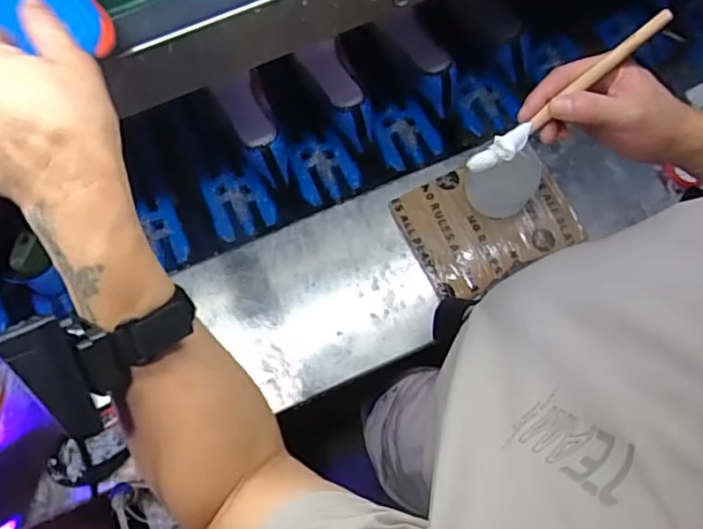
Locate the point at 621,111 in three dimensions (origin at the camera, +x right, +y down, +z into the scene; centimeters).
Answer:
(21.3, -12.0, 45.1)

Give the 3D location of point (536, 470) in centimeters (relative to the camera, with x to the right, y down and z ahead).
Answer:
(8.5, 9.4, 26.3)

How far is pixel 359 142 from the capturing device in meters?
0.89

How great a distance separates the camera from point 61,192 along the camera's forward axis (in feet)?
1.03

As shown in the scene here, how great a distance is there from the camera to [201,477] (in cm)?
35.0

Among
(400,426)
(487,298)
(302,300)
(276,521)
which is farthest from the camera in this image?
(302,300)

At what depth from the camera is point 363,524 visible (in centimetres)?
27.8

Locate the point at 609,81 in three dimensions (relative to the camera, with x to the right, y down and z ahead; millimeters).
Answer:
(209, -148, 465)

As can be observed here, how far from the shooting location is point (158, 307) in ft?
1.10

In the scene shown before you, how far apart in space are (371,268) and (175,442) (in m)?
0.53

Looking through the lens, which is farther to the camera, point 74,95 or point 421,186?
point 421,186

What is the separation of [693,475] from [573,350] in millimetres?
140

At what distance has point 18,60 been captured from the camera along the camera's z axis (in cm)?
31.2

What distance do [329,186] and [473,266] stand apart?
10.30 inches

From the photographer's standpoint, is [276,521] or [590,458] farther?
[276,521]

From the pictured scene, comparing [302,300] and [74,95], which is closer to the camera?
[74,95]

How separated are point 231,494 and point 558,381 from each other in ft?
0.67

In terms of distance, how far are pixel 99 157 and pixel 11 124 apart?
4.5cm

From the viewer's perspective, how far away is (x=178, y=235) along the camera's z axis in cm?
90.3

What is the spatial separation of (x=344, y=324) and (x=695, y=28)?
2.650 feet

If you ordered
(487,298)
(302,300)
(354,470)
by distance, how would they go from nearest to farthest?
(487,298)
(302,300)
(354,470)

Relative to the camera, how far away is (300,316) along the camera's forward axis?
2.705 feet

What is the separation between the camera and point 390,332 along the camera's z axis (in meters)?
0.80
